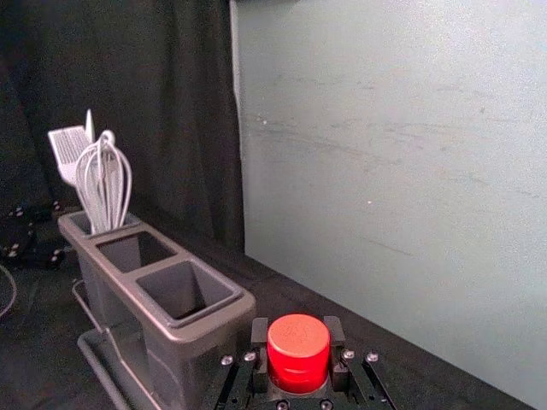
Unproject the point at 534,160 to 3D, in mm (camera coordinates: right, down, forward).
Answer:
(407, -71, 519)

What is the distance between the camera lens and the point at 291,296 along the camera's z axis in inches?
19.21

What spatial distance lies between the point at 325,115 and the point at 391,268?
1.228 feet

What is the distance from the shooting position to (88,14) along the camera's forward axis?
0.740 m

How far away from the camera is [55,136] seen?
297 mm

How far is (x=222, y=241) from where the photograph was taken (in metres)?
1.061

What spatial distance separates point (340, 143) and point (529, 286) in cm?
44.0

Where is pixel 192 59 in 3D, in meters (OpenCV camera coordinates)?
(-0.209, -0.383, 0.874)

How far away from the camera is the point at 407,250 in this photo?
0.709 metres

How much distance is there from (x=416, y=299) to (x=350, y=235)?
0.648 feet

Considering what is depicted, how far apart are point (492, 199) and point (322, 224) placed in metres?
0.378

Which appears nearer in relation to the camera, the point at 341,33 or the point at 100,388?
the point at 100,388

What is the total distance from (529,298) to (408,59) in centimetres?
46.9

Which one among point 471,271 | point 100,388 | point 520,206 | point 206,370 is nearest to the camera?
point 206,370

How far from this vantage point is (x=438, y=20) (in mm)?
560

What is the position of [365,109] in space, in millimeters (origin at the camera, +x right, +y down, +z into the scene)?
(191, -198, 693)

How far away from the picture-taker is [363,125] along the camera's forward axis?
70.4 centimetres

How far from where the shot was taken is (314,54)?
2.441 feet

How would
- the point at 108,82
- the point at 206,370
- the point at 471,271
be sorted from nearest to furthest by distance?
the point at 206,370, the point at 471,271, the point at 108,82

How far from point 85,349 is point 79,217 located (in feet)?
0.476

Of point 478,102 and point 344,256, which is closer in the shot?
point 478,102

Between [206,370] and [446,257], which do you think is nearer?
[206,370]

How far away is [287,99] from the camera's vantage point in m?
0.828
